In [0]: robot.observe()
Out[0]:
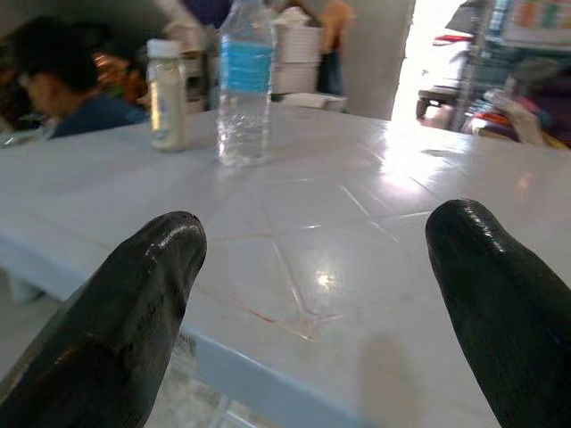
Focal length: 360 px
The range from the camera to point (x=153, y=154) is 47 cm.
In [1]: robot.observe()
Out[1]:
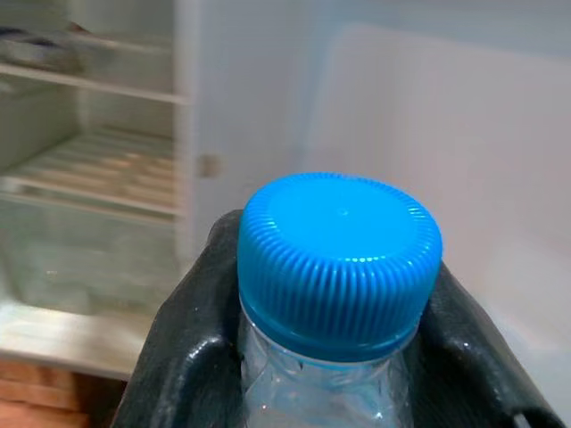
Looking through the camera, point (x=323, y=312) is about 5 cm away.
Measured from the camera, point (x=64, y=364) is 55 cm away.
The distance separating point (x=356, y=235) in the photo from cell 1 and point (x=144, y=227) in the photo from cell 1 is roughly 50 cm.
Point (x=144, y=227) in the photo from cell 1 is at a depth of 51 cm.
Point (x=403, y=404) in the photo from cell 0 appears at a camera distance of 17 cm.
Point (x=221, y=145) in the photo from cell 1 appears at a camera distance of 21 cm.
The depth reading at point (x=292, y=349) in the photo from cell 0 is 20 cm.
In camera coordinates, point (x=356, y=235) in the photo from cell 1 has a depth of 6 cm.
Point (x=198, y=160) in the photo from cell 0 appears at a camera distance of 47 cm.
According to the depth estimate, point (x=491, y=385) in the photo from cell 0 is 7 cm from the camera.
